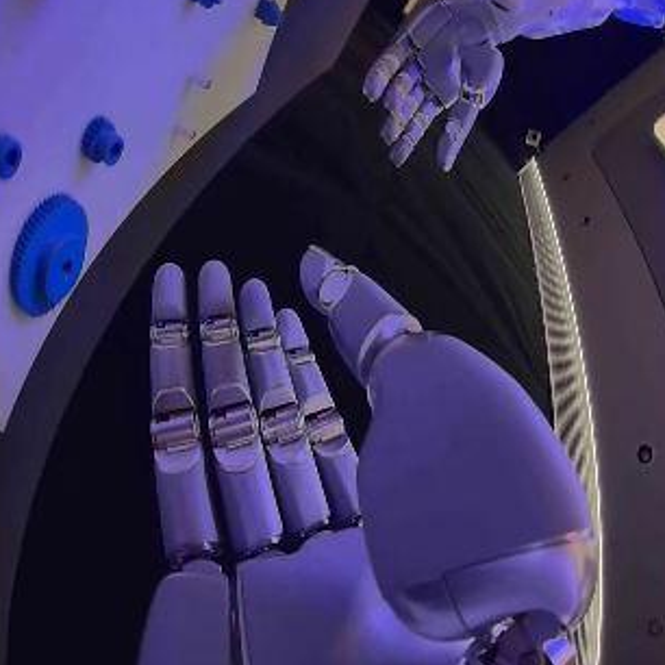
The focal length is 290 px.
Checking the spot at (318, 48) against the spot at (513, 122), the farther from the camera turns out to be the spot at (513, 122).
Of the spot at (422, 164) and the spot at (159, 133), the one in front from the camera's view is the spot at (159, 133).
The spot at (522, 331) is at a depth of 1.31 m.
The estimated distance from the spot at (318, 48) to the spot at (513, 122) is 2.98 m.
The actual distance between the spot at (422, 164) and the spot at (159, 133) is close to 1.30 m.
